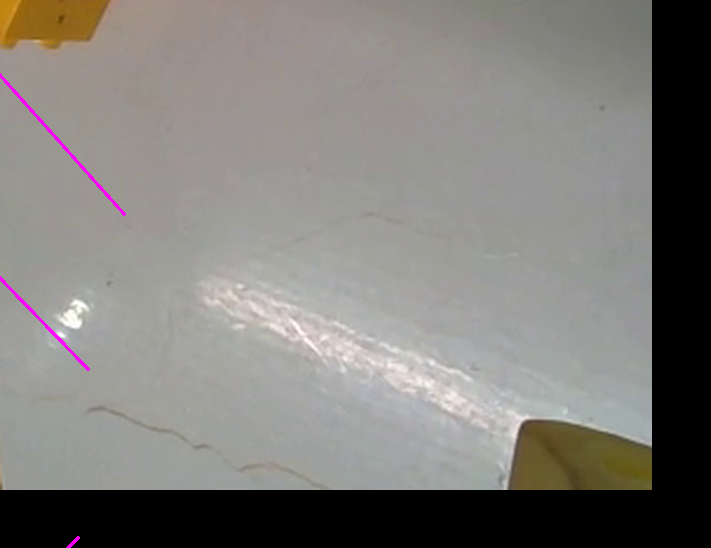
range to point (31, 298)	259 mm
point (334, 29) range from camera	204 mm
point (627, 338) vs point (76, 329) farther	point (76, 329)
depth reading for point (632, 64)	179 mm
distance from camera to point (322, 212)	214 mm
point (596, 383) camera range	193 mm
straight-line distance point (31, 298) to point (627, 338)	158 mm
